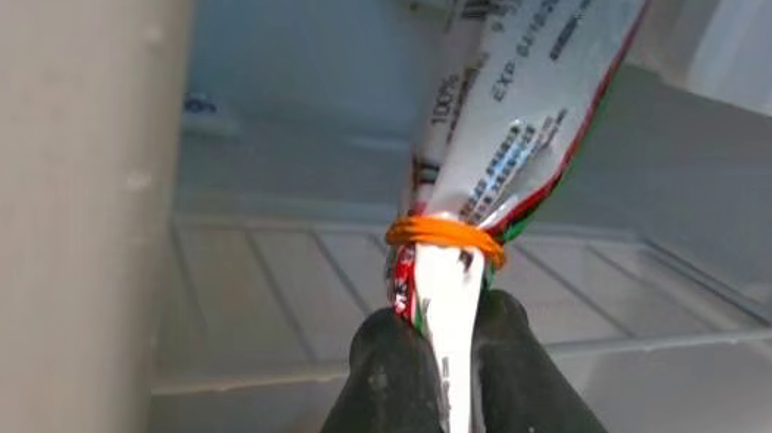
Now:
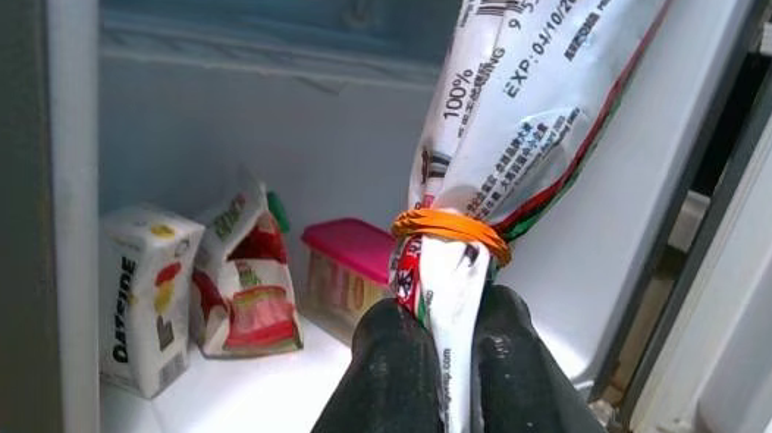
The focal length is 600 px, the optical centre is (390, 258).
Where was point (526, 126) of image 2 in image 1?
moved
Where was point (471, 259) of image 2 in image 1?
moved
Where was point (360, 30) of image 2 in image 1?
hidden
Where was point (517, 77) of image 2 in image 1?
moved
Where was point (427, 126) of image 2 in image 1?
moved
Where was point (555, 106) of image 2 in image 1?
moved
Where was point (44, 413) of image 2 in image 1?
out of view
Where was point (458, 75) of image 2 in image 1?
moved
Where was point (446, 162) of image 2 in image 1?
moved
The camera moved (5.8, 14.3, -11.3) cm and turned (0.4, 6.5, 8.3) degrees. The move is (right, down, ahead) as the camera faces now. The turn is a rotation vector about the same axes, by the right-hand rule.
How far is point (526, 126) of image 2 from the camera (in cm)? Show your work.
In image 1: it moved, so can't triangulate
Estimated depth ~ 8.9 cm
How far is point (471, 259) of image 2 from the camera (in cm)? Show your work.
In image 1: it moved, so can't triangulate
Estimated depth ~ 8.7 cm
